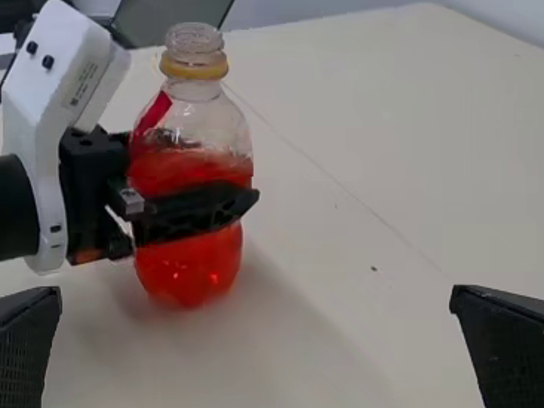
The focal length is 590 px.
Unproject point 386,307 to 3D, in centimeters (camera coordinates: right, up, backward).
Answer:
(6.7, -6.2, -35.3)

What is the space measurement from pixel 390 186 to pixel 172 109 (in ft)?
0.757

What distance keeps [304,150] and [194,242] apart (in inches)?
8.49

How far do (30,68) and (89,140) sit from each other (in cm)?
4.0

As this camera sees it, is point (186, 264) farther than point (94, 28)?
Yes

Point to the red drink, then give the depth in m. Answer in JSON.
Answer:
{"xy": [188, 263], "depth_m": 0.311}

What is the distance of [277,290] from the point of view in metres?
0.357

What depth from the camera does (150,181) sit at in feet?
0.888

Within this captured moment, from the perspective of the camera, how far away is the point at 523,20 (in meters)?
0.729

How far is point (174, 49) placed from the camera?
10.77 inches

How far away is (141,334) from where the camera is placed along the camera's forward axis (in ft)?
1.036

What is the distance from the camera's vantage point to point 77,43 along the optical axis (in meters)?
0.220

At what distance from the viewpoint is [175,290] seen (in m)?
0.321

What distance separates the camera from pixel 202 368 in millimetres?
302

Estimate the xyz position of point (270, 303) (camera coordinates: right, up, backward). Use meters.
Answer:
(-0.001, -0.059, -0.346)

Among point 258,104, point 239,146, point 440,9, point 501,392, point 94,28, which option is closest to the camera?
point 501,392

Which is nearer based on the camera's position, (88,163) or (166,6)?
(88,163)

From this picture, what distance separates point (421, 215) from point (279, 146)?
134 millimetres
